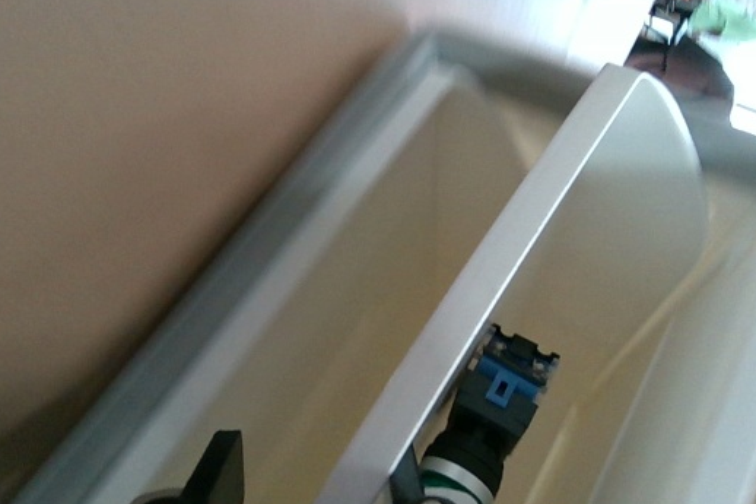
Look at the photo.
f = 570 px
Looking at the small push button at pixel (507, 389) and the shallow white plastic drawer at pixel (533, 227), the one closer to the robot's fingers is the small push button.
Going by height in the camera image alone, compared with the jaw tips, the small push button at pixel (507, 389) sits higher.
